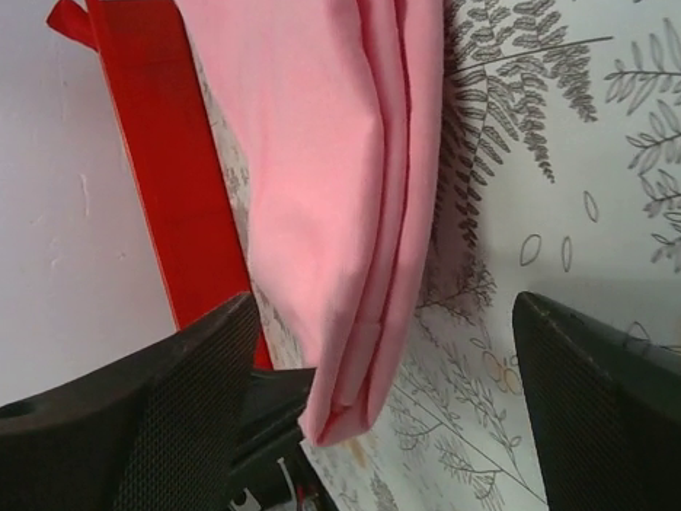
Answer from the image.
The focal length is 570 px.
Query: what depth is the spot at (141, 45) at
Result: 52.9cm
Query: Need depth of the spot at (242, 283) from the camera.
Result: 58.9cm
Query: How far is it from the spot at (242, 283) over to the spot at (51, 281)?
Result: 35.7cm
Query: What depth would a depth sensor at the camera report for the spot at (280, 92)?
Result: 21.0cm
